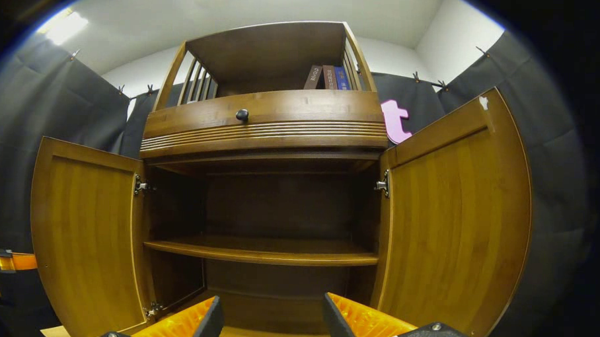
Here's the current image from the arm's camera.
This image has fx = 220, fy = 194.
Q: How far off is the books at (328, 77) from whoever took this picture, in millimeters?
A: 758 millimeters, roughly.
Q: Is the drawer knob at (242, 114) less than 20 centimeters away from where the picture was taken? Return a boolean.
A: False
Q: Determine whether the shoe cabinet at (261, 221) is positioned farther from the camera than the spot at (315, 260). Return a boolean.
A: True
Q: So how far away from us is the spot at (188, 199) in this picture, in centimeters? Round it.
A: 67 centimeters or so.
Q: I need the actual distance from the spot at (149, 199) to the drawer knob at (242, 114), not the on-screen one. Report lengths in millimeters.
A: That's roughly 356 millimeters.
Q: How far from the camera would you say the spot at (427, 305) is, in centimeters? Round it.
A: 19 centimeters.
